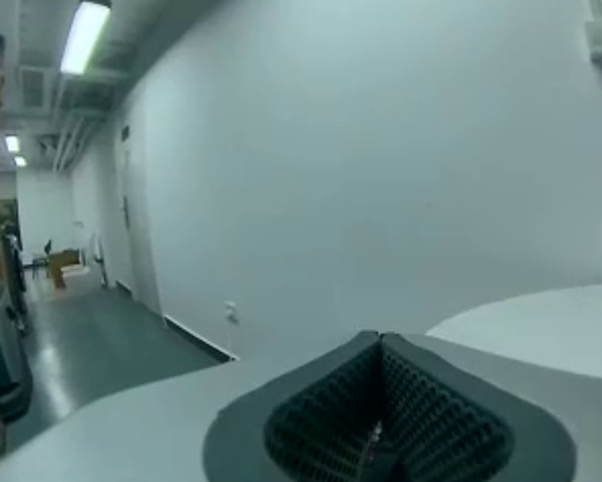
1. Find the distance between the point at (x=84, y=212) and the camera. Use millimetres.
Roughly 4750 millimetres from the viewpoint.
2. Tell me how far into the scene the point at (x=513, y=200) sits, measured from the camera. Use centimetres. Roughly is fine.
It's roughly 65 centimetres from the lens.
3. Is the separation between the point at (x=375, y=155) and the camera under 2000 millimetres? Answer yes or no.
Yes.
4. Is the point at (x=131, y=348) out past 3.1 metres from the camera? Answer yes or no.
No.
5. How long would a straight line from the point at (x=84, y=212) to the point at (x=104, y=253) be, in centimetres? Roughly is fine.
Just about 84 centimetres.
